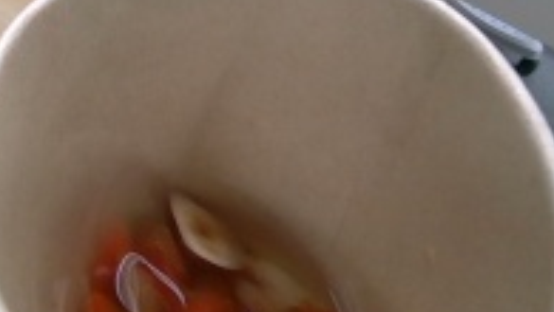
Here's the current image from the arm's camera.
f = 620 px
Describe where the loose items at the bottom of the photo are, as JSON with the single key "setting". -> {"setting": "inside a rounded, open-topped container"}
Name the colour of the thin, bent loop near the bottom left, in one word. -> white
If you measured straight from point [291, 60] to the spot seen at [282, 171] with a ruler, what would you get (cm)? -> Just about 2.7 centimetres.
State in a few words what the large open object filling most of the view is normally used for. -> holding things
So how far away from us is the spot seen at [282, 171] in this picture (cm)? -> The spot seen at [282, 171] sits about 13.1 centimetres away.
